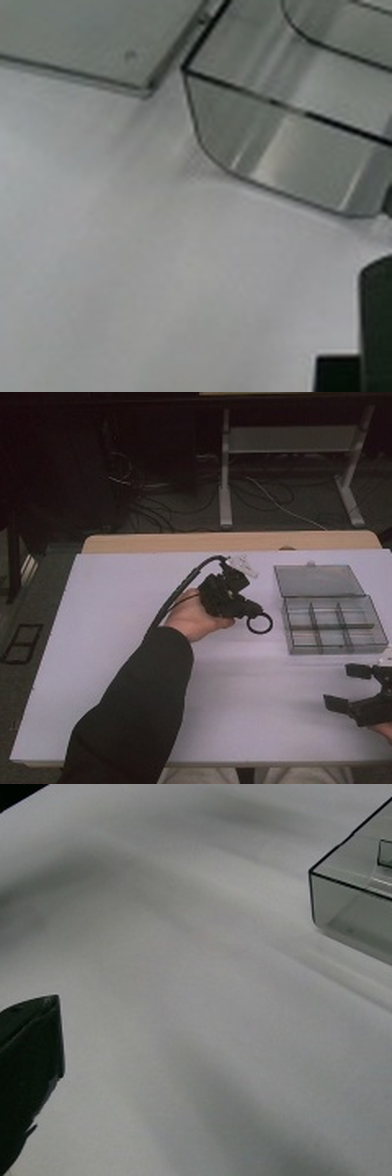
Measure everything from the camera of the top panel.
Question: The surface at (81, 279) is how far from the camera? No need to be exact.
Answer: about 0.23 m

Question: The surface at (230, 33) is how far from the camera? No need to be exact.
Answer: about 0.23 m

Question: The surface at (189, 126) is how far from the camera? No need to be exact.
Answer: about 0.25 m

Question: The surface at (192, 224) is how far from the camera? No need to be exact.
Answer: about 0.23 m

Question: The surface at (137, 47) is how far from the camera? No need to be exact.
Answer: about 0.27 m

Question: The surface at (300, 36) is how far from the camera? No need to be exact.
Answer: about 0.26 m

